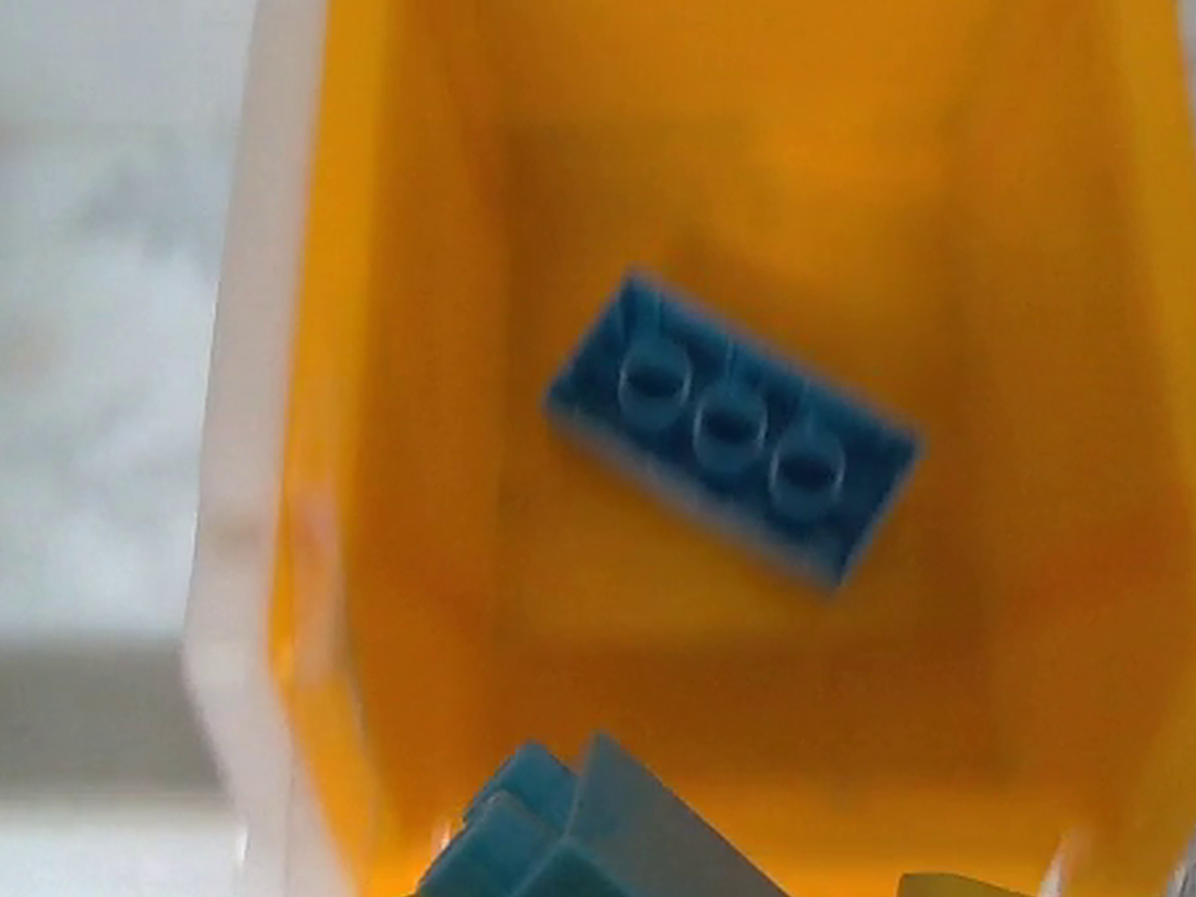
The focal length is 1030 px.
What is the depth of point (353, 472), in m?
0.13
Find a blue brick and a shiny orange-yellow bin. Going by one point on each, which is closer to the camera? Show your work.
Blue brick: at (742, 437), depth ≈ 18.6 cm
Shiny orange-yellow bin: at (892, 138), depth ≈ 22.3 cm
Compare the depths: 18.6 < 22.3
Closer: blue brick
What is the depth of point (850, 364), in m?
0.21
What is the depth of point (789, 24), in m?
0.20
